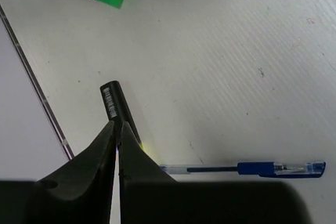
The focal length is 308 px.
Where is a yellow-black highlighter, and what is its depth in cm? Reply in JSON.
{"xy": [117, 102], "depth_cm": 32.8}
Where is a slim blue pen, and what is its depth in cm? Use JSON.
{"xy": [248, 169], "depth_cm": 25.8}
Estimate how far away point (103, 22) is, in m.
0.342
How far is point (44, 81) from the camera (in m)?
0.413
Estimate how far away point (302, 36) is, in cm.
22.9
